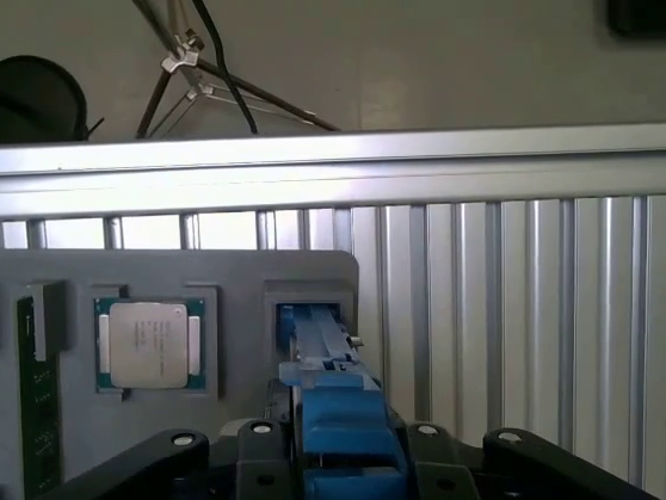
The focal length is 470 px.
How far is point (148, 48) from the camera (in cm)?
100.9
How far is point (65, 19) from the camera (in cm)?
100.4
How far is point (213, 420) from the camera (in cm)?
24.2
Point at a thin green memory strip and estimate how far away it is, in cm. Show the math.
Location: (38, 377)
Opposite edges: (20, 400), (57, 398)
Size in the image = sqrt((57 - 20)^2 + (400 - 398)^2) = 37 px
Actual size ≈ 1.8 cm
Distance from the camera = focal length * actual size / size in the image = 470 * 1.8 / 37 = 22.9 cm
